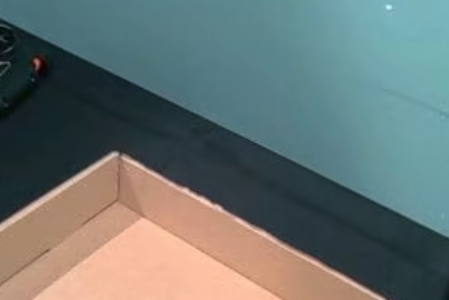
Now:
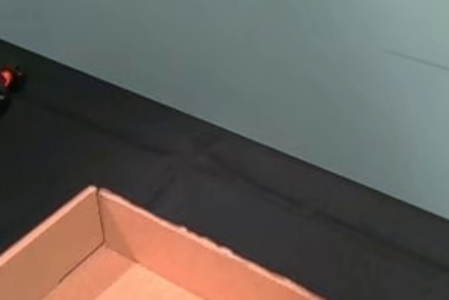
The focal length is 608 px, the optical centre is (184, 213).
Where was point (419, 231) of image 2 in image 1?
[364, 214]
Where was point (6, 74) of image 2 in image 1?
[36, 61]
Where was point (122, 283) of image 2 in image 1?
[131, 231]
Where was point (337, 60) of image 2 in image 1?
[311, 80]
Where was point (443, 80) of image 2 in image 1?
[398, 105]
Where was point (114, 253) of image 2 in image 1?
[125, 208]
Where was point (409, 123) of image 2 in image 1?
[368, 140]
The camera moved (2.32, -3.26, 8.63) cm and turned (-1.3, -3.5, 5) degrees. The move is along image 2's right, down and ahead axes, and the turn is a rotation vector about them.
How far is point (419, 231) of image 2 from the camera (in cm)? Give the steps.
In image 1: (364, 214)
Lens distortion: small
Without the rotation = (364, 214) rotated by (1.3, 3.5, -5) degrees = (404, 182)
Parallax in y = 182 - 231 = -49 px
Pixels from centre = 182 - 213 = -31 px
Depth = (focal length * move down - pixels from centre * move ahead) / parallax = (608 * (-3.26) - (-31) * 8.63) / (-49) = (-1982.08 - (-267.53)) / (-49) = -1714.55 / (-49) = 35.0 cm
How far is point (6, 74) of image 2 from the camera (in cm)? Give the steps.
In image 1: (36, 61)
Lens distortion: small
Without the rotation = (36, 61) rotated by (1.3, 3.5, -5) degrees = (61, 60)
Parallax in x = 61 - 6 = 55 px
Pixels from centre = 61 - 184 = -123 px
Depth = (focal length * move right - pixels from centre * move ahead) / parallax = (608 * 2.32 - (-123) * 8.63) / 55 = (1410.56 - (-1061.49)) / 55 = 2472.05 / 55 = 44.9 cm
